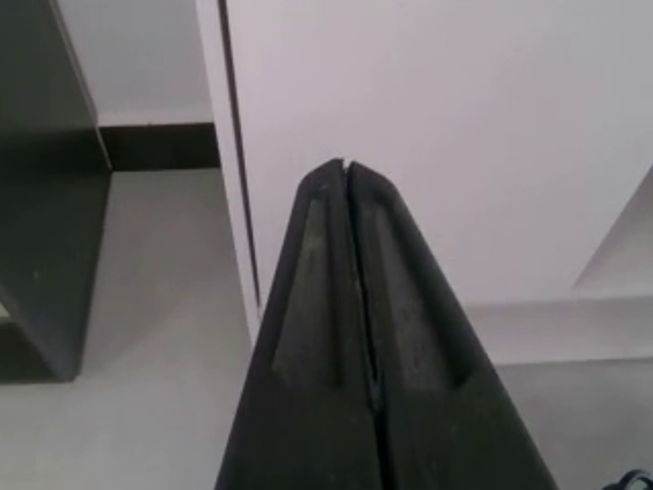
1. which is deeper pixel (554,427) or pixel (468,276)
Pixel (554,427)
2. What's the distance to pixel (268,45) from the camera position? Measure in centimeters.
33 centimeters
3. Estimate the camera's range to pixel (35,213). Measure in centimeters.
57 centimeters
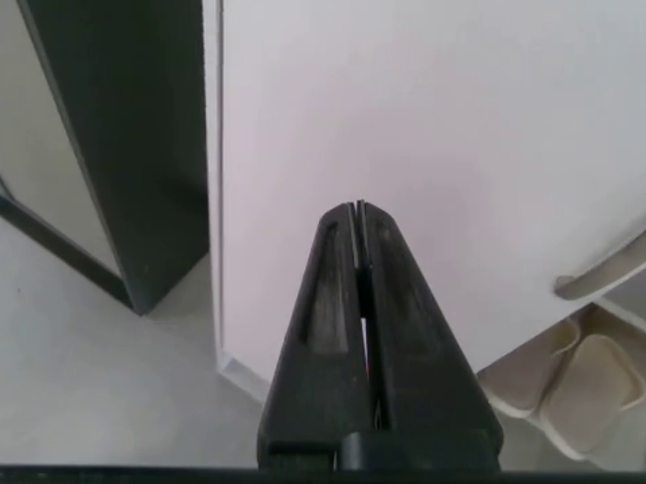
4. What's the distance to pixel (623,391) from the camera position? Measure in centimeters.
54 centimeters
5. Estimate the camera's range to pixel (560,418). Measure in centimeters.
52 centimeters
